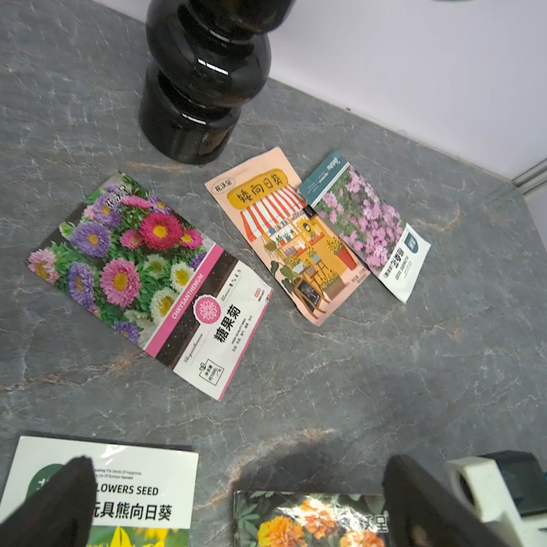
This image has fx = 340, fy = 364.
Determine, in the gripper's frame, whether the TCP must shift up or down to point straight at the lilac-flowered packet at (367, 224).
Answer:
down
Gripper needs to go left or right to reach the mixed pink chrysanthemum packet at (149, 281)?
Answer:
left
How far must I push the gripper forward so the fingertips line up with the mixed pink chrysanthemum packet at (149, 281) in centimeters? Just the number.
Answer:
18.5
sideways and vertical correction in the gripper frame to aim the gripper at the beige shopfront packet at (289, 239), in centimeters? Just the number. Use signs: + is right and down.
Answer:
5.8, 2.8
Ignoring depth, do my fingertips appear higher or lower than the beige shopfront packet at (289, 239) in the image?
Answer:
Lower
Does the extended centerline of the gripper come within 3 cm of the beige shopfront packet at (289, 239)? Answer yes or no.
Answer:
No
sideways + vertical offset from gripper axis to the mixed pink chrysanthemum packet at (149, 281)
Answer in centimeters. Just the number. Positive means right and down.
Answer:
-6.8, 3.2
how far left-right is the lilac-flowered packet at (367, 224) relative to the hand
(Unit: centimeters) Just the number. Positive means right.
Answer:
16.0
